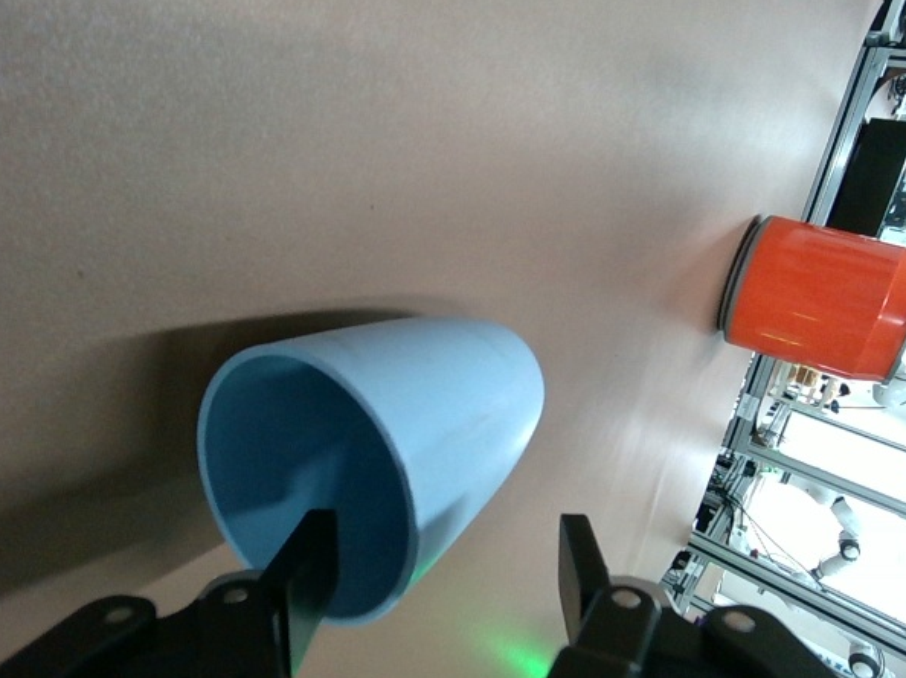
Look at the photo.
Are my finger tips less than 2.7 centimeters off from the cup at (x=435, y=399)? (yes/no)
no
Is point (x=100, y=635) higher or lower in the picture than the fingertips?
lower
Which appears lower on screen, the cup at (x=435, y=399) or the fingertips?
the fingertips
